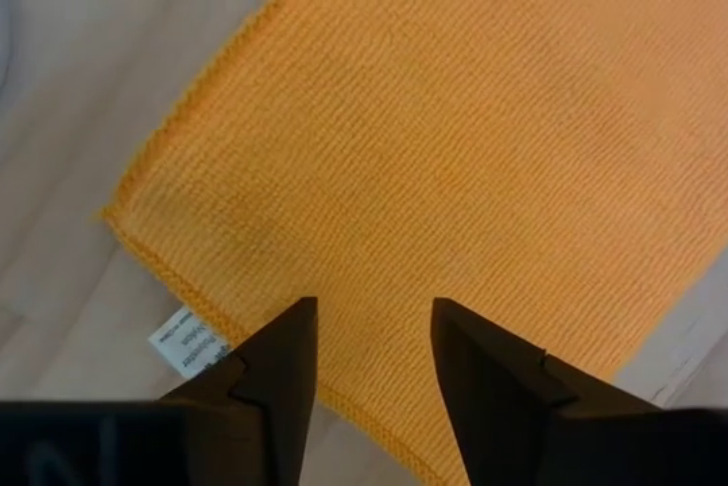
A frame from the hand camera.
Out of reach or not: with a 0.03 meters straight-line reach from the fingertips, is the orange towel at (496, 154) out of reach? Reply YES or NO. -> YES
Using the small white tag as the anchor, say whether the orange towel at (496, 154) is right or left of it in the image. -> right
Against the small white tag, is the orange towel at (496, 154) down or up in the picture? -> up
